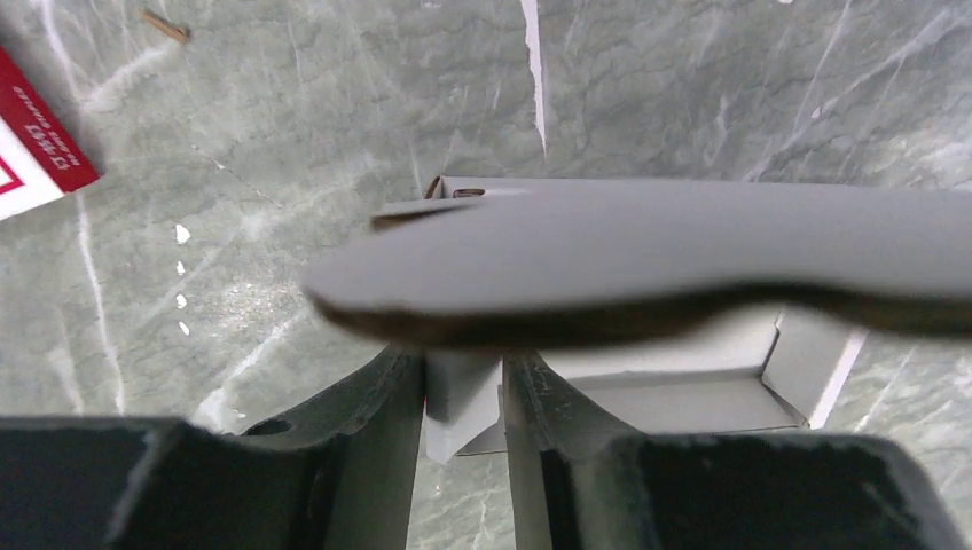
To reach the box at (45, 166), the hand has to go left.
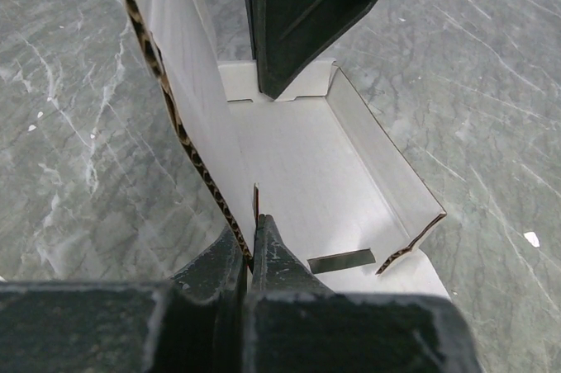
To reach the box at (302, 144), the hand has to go right.
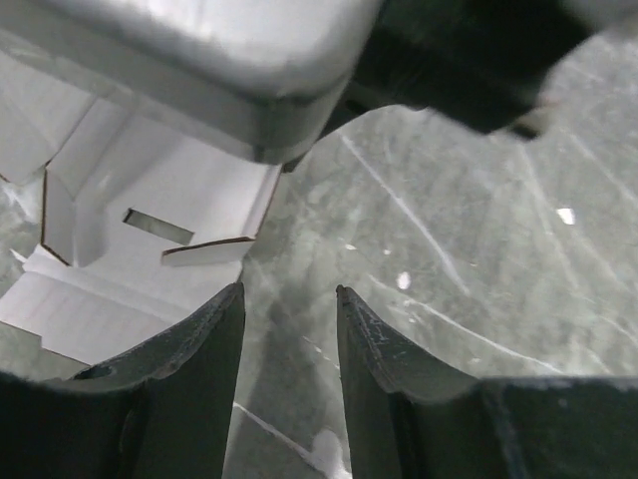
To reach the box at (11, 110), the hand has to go left.
